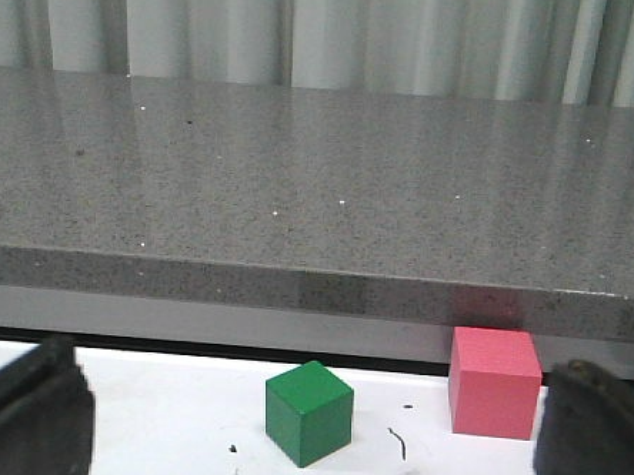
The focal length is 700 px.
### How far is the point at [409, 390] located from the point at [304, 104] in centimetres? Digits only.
57.8

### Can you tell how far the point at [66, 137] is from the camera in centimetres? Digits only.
86.5

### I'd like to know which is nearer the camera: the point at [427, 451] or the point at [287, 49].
point at [427, 451]

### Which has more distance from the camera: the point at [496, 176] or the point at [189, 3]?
point at [189, 3]

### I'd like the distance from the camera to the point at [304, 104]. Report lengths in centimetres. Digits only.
105.3

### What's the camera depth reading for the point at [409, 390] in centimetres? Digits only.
58.7

